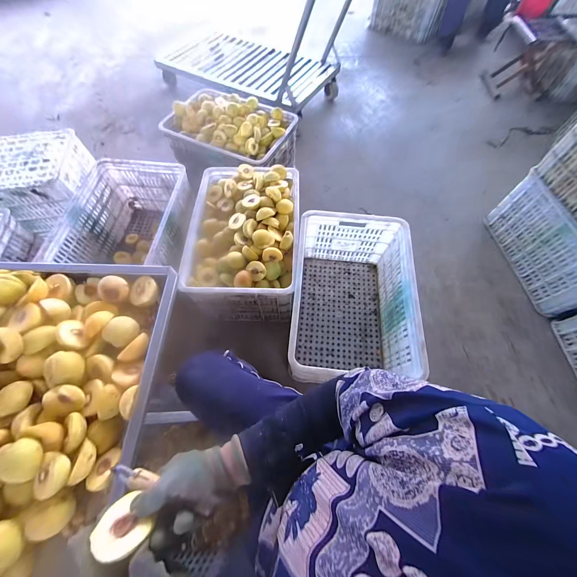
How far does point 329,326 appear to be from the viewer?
952 mm

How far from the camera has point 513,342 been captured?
0.91m

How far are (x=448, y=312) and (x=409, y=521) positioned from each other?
3.088 feet

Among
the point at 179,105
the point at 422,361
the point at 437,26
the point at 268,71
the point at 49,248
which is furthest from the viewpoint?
the point at 437,26

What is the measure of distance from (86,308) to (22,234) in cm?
66.1

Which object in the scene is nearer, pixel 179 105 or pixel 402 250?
pixel 402 250

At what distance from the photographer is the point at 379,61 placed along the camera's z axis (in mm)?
1748

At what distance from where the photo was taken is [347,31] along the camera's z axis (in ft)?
6.09

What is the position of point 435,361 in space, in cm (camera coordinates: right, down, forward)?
(53.7, 26.6, 93.1)

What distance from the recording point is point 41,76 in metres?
1.59

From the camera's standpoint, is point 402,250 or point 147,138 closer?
point 402,250

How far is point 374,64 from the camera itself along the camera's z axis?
5.687 feet

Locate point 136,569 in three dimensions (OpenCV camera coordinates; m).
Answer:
(-0.161, 0.298, 0.270)

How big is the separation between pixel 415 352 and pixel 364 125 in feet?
4.40

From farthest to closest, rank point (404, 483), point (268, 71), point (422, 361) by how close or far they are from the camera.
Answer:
point (268, 71)
point (422, 361)
point (404, 483)

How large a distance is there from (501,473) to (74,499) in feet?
1.95

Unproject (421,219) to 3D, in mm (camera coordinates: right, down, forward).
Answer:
(619, -323, 1187)

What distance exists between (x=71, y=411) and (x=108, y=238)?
0.80 meters

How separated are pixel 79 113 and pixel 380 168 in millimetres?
1750

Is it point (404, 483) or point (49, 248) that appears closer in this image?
point (404, 483)

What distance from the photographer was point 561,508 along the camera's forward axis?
0.13 meters

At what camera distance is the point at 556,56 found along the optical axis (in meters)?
1.38

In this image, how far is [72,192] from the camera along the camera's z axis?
952mm
